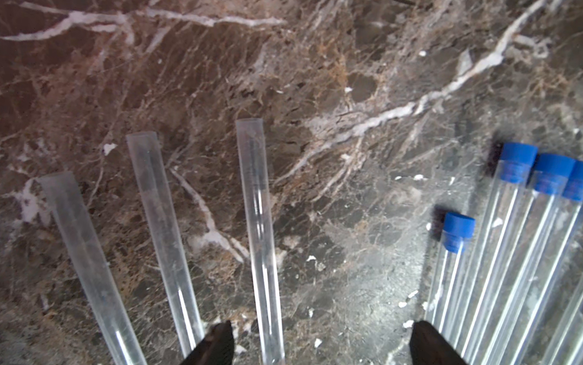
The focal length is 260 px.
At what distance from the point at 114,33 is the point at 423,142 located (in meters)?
0.195

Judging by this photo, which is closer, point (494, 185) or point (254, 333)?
point (494, 185)

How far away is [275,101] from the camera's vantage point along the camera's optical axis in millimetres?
161

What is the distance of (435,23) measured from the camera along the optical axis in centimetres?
14.4

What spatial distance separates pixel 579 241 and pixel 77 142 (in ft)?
1.039

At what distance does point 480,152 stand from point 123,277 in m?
0.239

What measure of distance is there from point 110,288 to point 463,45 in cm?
26.0

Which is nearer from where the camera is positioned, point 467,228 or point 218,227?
point 467,228

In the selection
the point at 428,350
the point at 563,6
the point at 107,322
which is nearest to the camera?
the point at 428,350

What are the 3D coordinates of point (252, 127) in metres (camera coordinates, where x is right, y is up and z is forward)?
(-0.023, 0.031, 0.164)

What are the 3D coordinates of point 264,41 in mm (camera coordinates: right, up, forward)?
(-15, 77, 159)

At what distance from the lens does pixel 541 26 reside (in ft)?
0.446

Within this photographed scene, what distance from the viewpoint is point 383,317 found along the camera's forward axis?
16.5 cm

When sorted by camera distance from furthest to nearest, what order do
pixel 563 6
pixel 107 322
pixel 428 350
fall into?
pixel 107 322 → pixel 563 6 → pixel 428 350

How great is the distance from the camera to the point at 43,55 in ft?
0.586

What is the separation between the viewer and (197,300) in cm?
18.2

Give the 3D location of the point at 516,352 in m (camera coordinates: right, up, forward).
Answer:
(0.145, -0.102, 0.155)

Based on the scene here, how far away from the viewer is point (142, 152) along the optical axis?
0.169m

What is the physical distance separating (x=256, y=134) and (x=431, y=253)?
5.08 inches

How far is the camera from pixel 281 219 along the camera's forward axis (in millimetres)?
168

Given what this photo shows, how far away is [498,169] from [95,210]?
0.250 metres

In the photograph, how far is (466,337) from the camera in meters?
0.158
